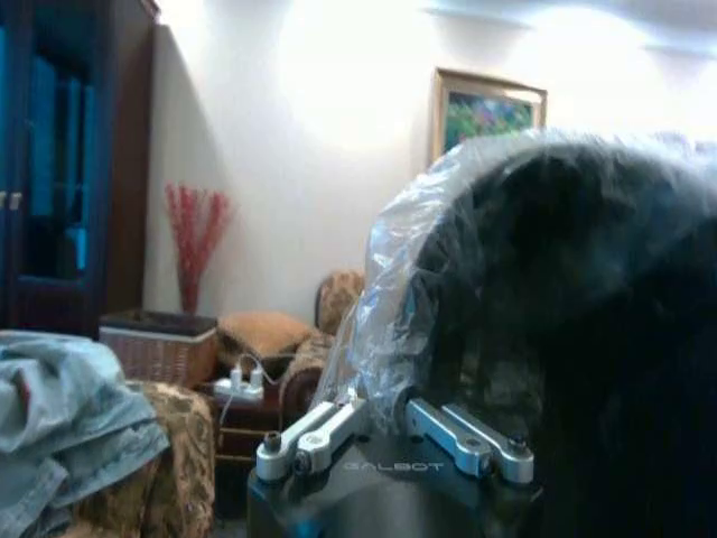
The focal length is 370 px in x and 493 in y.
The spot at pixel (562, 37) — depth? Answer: 252.1 centimetres
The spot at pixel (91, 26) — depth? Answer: 189.4 centimetres
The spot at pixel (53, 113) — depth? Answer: 190.3 centimetres
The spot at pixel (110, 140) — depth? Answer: 192.1 centimetres
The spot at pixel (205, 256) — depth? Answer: 224.6 centimetres
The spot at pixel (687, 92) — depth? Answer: 259.6 centimetres
